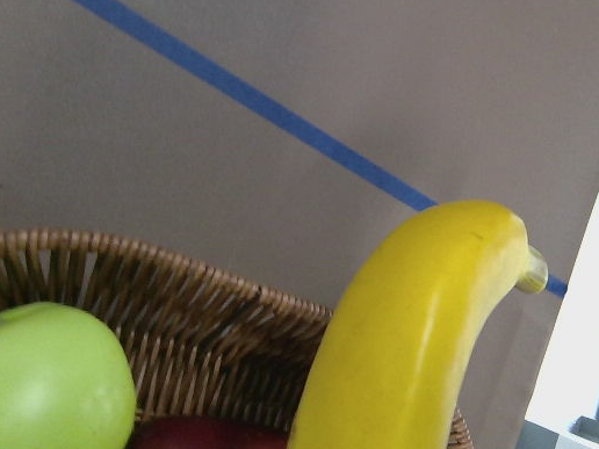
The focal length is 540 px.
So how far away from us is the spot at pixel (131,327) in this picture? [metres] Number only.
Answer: 0.224
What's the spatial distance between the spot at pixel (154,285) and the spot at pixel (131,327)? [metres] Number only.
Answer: 0.031
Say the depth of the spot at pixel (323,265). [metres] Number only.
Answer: 0.272
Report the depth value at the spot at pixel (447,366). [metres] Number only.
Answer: 0.132
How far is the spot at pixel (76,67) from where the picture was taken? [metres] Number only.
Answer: 0.218
